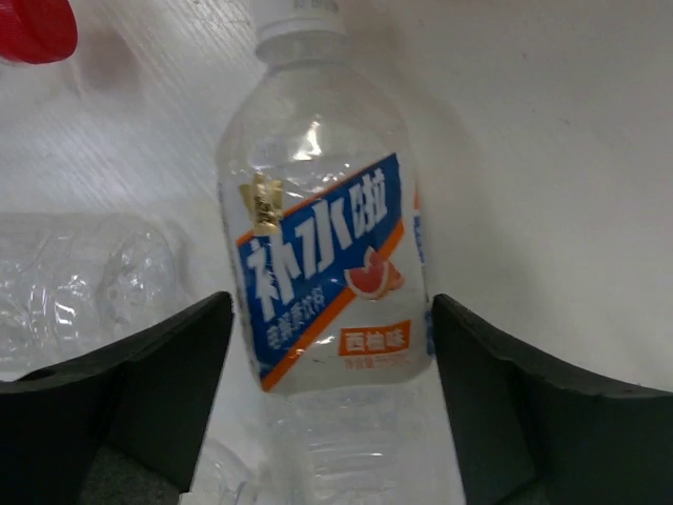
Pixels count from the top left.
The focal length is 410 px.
Between the spot at pixel (11, 214) and the spot at pixel (562, 466), which is nearer the lens? Answer: the spot at pixel (562, 466)
please estimate depth for the spot at pixel (216, 367) Answer: 13.2 centimeters
How far from the camera would you say the spot at pixel (127, 354) is? Answer: 8.9 centimeters
Range to the spot at pixel (126, 170)? Answer: 18.3 centimeters
Determine whether the spot at pixel (58, 65) is positioned at a distance of less than 7.4 centimeters from the camera. Write 1 for yes and 0 for no. Answer: 0
